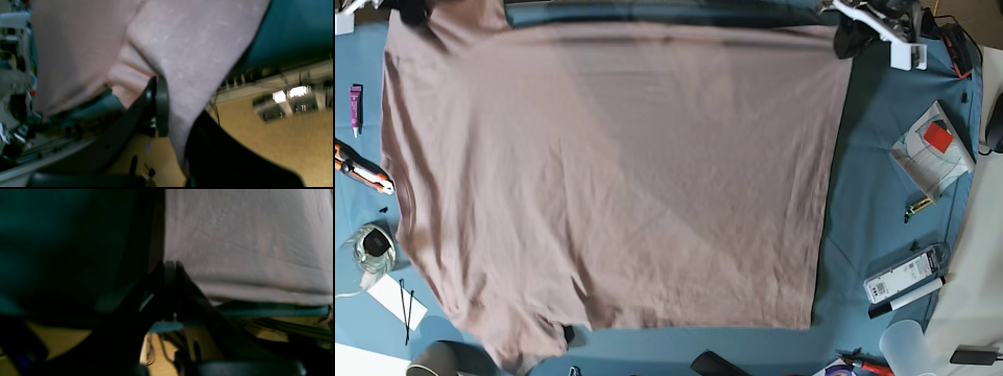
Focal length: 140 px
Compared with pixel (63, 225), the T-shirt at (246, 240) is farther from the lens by 7.5 cm.
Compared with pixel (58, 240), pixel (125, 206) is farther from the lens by 2.0 cm.
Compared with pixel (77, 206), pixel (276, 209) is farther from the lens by 9.3 cm.
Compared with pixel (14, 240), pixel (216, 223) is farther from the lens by 6.9 cm.
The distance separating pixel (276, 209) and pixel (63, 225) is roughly 27.6 cm.
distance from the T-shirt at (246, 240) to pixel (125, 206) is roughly 15.8 cm
